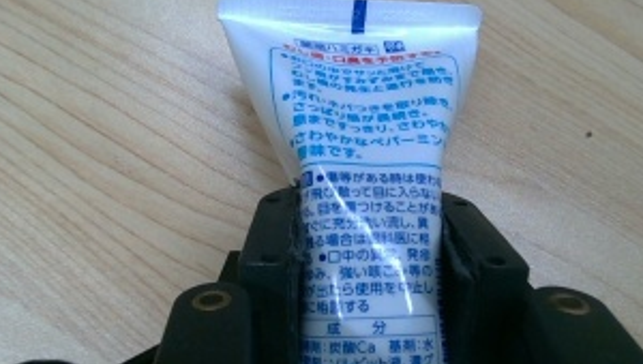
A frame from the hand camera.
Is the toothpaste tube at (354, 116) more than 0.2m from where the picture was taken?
no

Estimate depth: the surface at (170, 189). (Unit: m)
I'd say 0.119m.

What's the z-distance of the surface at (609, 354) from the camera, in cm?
The camera is 5.8cm from the surface at (609, 354).

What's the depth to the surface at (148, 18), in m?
Its depth is about 0.130m.

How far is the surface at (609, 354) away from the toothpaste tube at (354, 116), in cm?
Straight line: 5.6cm.

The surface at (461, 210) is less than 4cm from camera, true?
no

